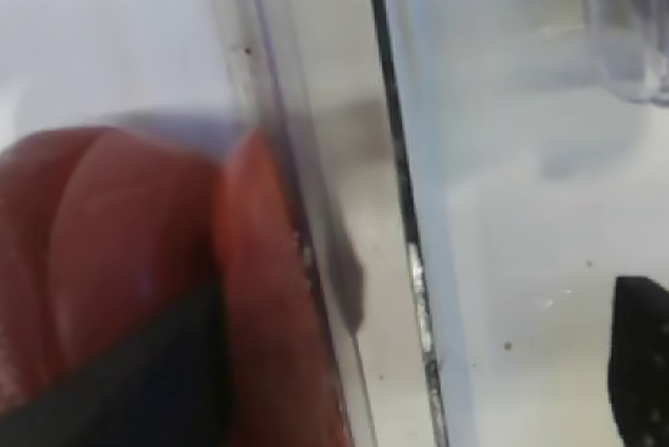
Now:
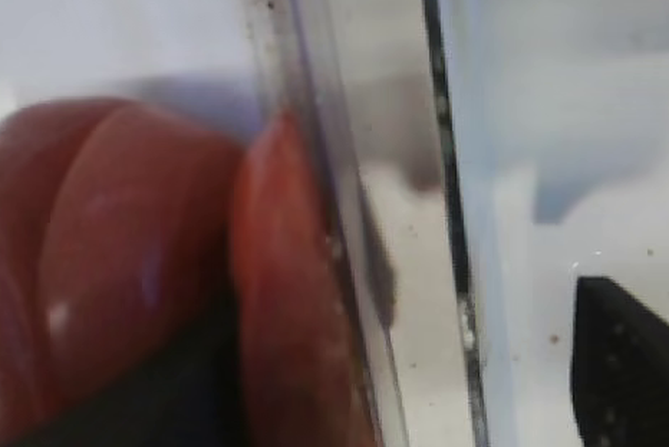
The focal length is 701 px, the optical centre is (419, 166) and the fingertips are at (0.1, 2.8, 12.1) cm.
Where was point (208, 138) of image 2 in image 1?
[189, 158]
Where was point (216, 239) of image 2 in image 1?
[200, 241]
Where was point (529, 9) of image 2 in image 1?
[472, 49]
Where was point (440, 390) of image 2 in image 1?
[404, 396]
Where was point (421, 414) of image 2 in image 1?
[388, 421]
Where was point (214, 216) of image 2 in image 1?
[198, 222]
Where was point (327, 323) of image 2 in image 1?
[300, 304]
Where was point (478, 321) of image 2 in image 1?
[436, 327]
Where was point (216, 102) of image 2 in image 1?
[196, 132]
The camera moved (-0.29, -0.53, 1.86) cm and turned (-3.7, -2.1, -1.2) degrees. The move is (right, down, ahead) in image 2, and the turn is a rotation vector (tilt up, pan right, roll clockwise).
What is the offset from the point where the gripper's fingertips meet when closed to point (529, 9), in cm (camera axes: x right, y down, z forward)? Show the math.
Match in image 1: (472, 49)
Lens distortion: small
Corrected for the turn = (472, 49) rotated by (3.7, 2.1, 1.2) degrees = (502, 3)
Shift in x = 502 − 529 = -27 px
Pixels from centre = 502 − 419 = 83 px
Depth = (focal length × move right − pixels from centre × move ahead) ÷ shift = (701 × (-0.29) − 83 × 1.86) ÷ (-27) = (-203.29 − 154.38) ÷ (-27) = -357.67 ÷ (-27) = 13.2 cm
Right of the camera = (x − centre x) × depth ÷ focal length = (529 − 419) × 13.2 ÷ 701 = 2.1 cm
Down from the camera = (y − centre y) × depth ÷ focal length = (9 − 166) × 13.2 ÷ 701 = -3.0 cm
From the fingertips = (right, down, depth) − fingertips = (2.1, -3.0, 13.2) − (0.1, 2.8, 12.1) = (2.0, -5.8, 1.1) cm
If I closed now, would that point be between the fingertips? no
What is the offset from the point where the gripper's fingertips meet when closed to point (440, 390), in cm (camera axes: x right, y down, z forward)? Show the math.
Match in image 1: (404, 396)
Lens distortion: small
Corrected for the turn = (404, 396) rotated by (3.7, 2.1, 1.2) degrees = (425, 347)
Shift in y = 347 − 390 = -43 px
Pixels from centre = 347 − 166 = 181 px
Depth = (focal length × move down − pixels from centre × move ahead) ÷ shift = (701 × (-0.53) − 181 × 1.86) ÷ (-43) = (-371.53 − 336.66) ÷ (-43) = -708.19 ÷ (-43) = 16.5 cm
Right of the camera = (x − centre x) × depth ÷ focal length = (440 − 419) × 16.5 ÷ 701 = 0.5 cm
Down from the camera = (y − centre y) × depth ÷ focal length = (390 − 166) × 16.5 ÷ 701 = 5.3 cm
From the fingertips = (right, down, depth) − fingertips = (0.5, 5.3, 16.5) − (0.1, 2.8, 12.1) = (0.4, 2.5, 4.4) cm
If I closed now, would that point be between the fingertips? no
